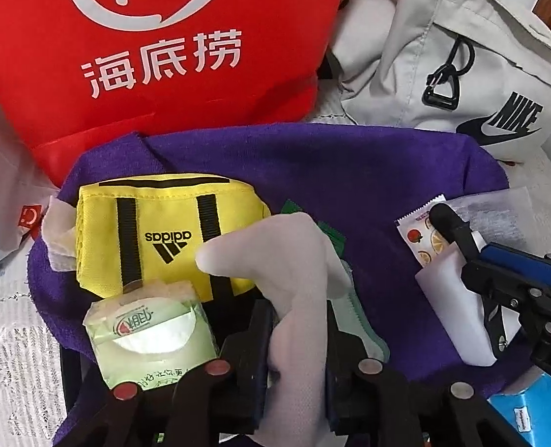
- Work out how far point [135, 67] is from the camera's viewpoint. (Unit: cm)
- 14.5 centimeters
- in the picture how much farther away point [383, 105] is than point [360, 268]
(Unit: cm)
- 3.4 centimeters
- Need the closer of point [94, 305] and point [252, 128] to the camera.
- Point [94, 305]
- In this picture, how far from the camera is point [136, 339]? (Unit: cm)
- 10.6 centimeters
- How far into the scene is point [217, 1], counting from the camera? (Unit: cm)
- 12.8 centimeters
